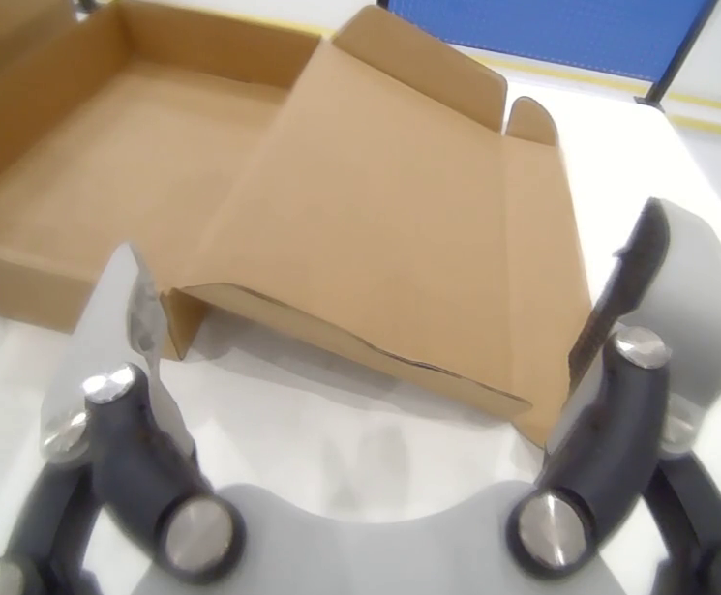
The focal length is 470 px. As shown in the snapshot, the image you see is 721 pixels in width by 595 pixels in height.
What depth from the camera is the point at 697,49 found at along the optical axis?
2115 millimetres

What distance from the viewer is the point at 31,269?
24.2cm

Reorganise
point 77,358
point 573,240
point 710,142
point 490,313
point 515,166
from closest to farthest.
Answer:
point 77,358
point 490,313
point 573,240
point 515,166
point 710,142

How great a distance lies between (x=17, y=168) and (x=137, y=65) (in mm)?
176

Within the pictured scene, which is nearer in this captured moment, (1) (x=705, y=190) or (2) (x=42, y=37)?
(2) (x=42, y=37)

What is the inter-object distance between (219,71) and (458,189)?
0.289 m

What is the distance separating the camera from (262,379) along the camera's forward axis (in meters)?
0.292

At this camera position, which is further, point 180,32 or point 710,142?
point 710,142

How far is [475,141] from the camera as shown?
0.432m

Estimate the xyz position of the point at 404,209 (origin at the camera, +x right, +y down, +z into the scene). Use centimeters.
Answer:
(3.1, -6.4, 33.8)

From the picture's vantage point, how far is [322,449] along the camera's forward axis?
0.273 meters

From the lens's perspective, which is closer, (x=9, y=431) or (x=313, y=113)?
(x=9, y=431)

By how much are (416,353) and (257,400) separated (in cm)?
9.5

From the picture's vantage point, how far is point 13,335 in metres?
0.291

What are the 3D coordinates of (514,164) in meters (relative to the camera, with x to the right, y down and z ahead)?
(0.148, -0.127, 0.431)

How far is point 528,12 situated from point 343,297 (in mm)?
2371

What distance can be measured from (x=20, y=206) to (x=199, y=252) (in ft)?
0.633

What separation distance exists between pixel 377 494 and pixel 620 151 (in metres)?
0.441

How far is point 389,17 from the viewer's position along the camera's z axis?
40.8cm

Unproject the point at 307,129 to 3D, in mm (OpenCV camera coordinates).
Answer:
(-41, -126, 340)

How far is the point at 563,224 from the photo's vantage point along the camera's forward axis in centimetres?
39.5

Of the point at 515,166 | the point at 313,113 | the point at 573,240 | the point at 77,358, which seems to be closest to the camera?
the point at 77,358

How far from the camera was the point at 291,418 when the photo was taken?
0.921 ft
